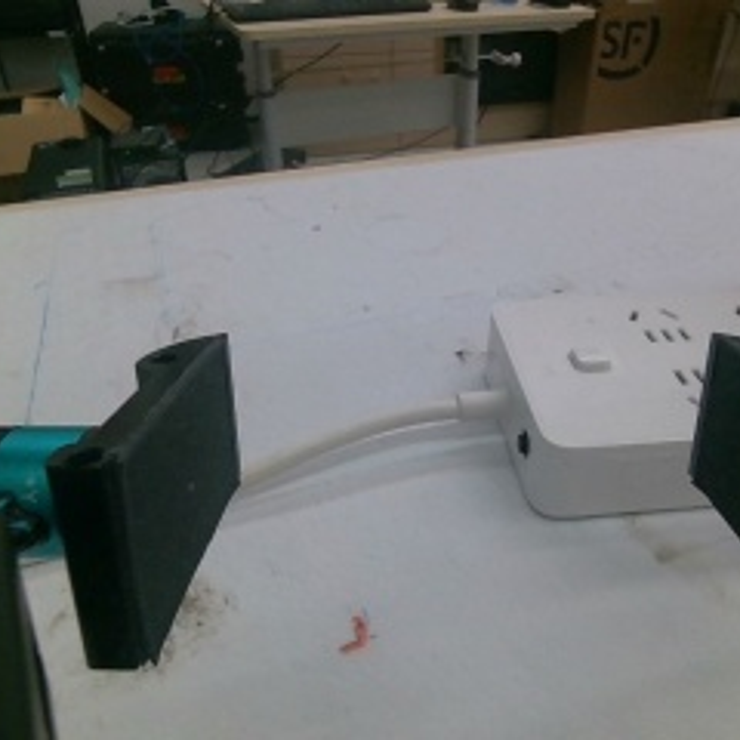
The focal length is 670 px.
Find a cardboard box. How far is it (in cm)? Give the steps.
Pixel: (636, 57)
Endpoints: (559, 67), (710, 67)
Apparent size = 710 - 559 = 151 px
Physical size ≈ 58.2 cm
Depth = focal length · physical size / apparent size = 670 · 58.2 / 151 = 258.2 cm
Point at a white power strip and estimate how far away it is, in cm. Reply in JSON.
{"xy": [596, 359], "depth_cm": 22.3}
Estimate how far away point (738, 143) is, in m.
0.533
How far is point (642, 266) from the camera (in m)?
0.353
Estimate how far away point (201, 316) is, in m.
0.315
